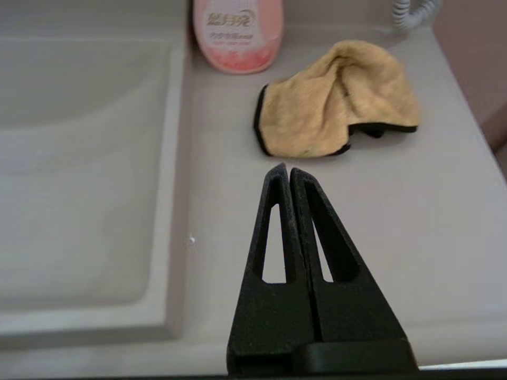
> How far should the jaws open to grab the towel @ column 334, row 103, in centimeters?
around 10.5 cm
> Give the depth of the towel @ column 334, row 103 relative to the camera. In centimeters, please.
around 36.9 cm
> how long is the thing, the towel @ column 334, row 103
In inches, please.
around 6.9 in
